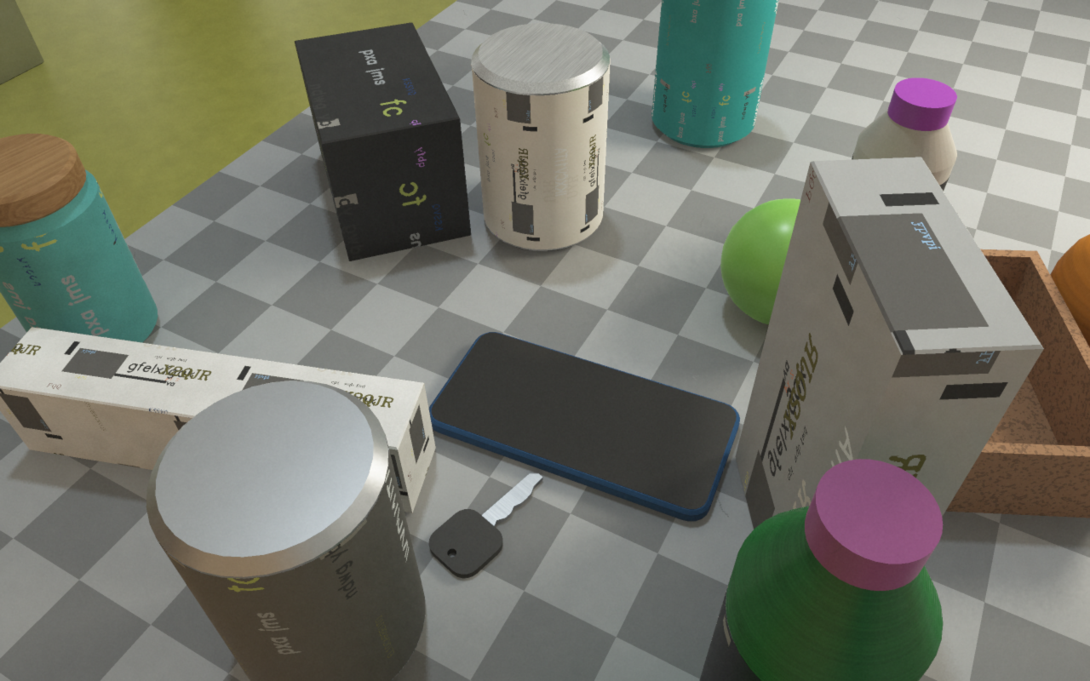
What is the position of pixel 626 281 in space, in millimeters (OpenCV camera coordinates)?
(47, -34, 479)

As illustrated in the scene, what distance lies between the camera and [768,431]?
335 mm

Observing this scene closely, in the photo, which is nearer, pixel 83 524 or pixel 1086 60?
pixel 83 524

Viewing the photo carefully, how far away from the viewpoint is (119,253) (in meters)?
0.414

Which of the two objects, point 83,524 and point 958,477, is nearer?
point 958,477

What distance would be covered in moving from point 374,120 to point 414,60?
68mm

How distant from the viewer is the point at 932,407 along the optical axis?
9.06 inches

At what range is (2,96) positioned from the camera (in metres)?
2.131

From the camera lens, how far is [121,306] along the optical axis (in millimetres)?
421

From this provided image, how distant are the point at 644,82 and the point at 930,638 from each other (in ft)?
1.640

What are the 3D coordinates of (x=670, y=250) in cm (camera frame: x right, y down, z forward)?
(7.5, -5.4, 49.7)

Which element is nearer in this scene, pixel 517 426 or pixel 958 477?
pixel 958 477

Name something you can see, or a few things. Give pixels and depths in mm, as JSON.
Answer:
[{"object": "key", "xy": [478, 532], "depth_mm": 362}, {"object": "box", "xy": [386, 140], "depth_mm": 446}]

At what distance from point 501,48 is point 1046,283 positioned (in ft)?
0.984

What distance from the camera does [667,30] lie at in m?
0.529

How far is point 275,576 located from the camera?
9.38 inches

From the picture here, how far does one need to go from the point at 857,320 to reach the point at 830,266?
0.026 metres

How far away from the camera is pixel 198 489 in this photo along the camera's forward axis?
0.252 metres
